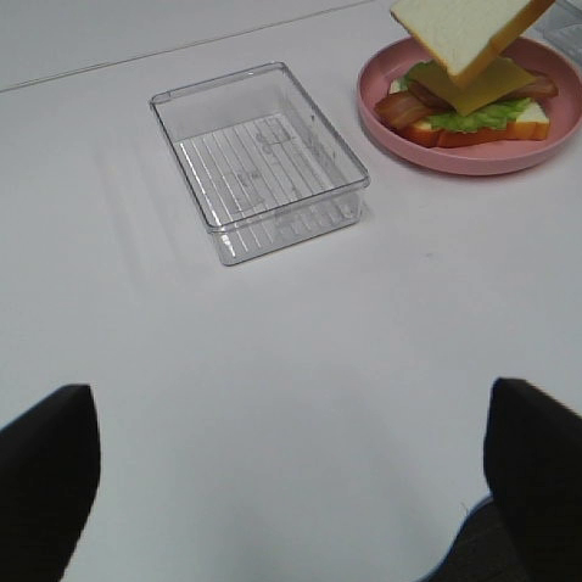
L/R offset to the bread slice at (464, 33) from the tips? Right by 14.4 cm.
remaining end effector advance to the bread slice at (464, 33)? Roughly 41.1 cm.
